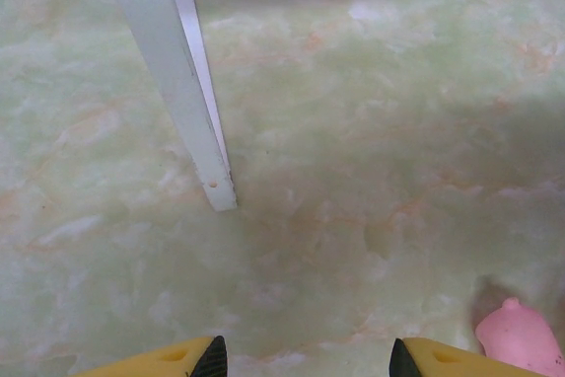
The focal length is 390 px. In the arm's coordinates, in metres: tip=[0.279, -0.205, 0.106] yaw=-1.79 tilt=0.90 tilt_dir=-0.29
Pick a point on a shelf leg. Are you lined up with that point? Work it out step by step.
Shelf leg: at (182, 93)
Where the gripper would land, going straight down: (293, 350)
Offset right in the image ≈ -0.039 m
Offset up in the image ≈ 0.066 m
Image right, in the arm's axes = (cos(yaw), sin(yaw)) = (cos(-1.79), sin(-1.79)) = (-0.217, -0.976)
Image up, in the arm's axes = (-sin(yaw), cos(yaw)) = (0.976, -0.217)
Move = offset right × image right + offset up × image up = -0.039 × (-0.217, -0.976) + 0.066 × (0.976, -0.217) = (0.073, 0.024) m
Target = tip + move = (0.279, -0.205) + (0.073, 0.024) = (0.352, -0.181) m
Length of the move = √(0.073² + 0.024²) = 0.077 m
Lined up (within 0.02 m)? 0.077 ≥ 0.02, so no
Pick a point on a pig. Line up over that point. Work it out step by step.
Pig: at (527, 339)
Where the gripper would land, going straight down: (293, 350)
Offset right in the image ≈ 0.098 m
Offset up in the image ≈ 0.004 m
Image right, in the arm's axes = (cos(yaw), sin(yaw)) = (cos(-1.79), sin(-1.79)) = (-0.217, -0.976)
Image up, in the arm's axes = (-sin(yaw), cos(yaw)) = (0.976, -0.217)
Move = offset right × image right + offset up × image up = 0.098 × (-0.217, -0.976) + 0.004 × (0.976, -0.217) = (-0.017, -0.097) m
Target = tip + move = (0.279, -0.205) + (-0.017, -0.097) = (0.262, -0.302) m
Length of the move = √((-0.017)² + (-0.097)²) = 0.098 m
Lined up before the move (within 0.02 m)? 0.098 ≥ 0.02, so no
